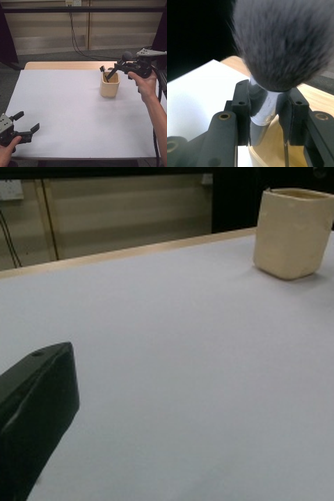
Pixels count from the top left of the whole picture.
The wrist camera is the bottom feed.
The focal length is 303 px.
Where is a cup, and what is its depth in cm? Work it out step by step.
Position in the image: (294, 232)
Edge pixels: (255, 227), (327, 240)
Size in pixels = sqrt((327 - 255)^2 + (240 - 227)^2) = 73 px
True size ≈ 9.8 cm
Depth = focal length * true size / size in pixels = 303 * 9.8 / 73 = 40.7 cm
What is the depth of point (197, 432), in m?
0.20
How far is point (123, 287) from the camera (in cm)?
38.8
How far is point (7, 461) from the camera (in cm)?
6.0
